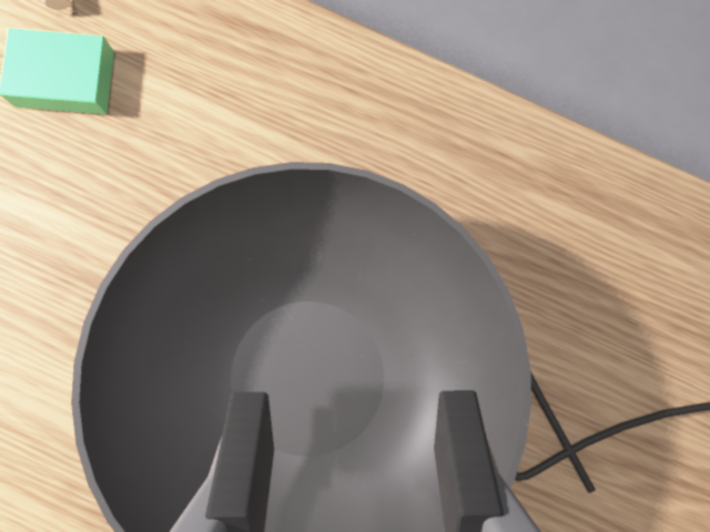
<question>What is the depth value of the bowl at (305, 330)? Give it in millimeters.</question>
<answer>About 310 mm</answer>
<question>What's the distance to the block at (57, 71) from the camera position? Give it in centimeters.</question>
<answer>About 30.6 cm</answer>
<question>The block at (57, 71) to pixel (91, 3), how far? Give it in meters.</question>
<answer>About 0.047 m</answer>
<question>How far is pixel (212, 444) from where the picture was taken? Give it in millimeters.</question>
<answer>About 298 mm</answer>
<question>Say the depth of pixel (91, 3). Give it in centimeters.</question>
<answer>About 32.8 cm</answer>
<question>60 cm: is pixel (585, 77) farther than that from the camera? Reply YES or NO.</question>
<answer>YES</answer>
